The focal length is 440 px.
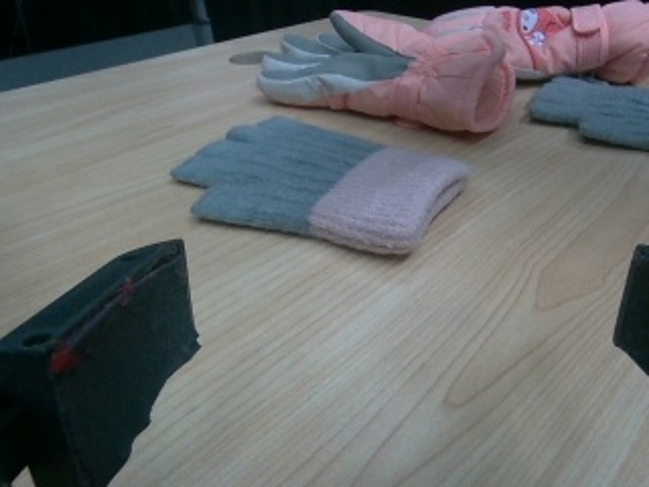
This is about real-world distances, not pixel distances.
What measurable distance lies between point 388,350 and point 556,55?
30.9 cm

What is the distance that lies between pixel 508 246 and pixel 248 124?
8.31 inches

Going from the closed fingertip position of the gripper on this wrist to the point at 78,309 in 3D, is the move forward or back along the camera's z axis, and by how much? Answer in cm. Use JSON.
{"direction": "back", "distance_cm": 4.4}

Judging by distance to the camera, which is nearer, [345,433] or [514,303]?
[345,433]

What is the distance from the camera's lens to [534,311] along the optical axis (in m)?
0.17

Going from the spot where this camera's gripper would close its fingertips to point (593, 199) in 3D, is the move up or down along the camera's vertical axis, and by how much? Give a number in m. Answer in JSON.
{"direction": "up", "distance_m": 0.031}

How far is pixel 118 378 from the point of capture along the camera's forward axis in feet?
0.24

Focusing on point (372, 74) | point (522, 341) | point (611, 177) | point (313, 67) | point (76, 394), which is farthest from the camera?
point (313, 67)

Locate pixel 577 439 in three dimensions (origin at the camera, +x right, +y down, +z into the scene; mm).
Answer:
(75, 58, 124)

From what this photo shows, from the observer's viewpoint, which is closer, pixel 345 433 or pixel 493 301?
pixel 345 433

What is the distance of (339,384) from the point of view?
0.15 meters

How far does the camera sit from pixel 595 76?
349 millimetres

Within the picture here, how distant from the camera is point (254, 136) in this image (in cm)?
28.4

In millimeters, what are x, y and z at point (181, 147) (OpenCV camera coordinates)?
(-96, -65, 306)

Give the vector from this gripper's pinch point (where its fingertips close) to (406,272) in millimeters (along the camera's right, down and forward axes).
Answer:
(16, 5, 76)

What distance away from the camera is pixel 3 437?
5.8 centimetres

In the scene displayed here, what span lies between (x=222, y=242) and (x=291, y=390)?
0.09 metres

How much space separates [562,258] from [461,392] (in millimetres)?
88

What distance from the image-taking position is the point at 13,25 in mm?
1419

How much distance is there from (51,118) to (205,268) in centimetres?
25.1

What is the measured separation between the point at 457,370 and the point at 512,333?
28 mm

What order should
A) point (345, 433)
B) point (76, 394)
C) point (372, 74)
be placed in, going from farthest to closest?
point (372, 74), point (345, 433), point (76, 394)

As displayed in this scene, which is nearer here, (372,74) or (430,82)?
(430,82)

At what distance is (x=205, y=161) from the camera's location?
266 millimetres

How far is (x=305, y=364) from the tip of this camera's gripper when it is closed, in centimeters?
6.2

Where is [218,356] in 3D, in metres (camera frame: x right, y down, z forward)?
(-0.038, 0.041, 0.162)

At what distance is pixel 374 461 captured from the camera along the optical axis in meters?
0.13
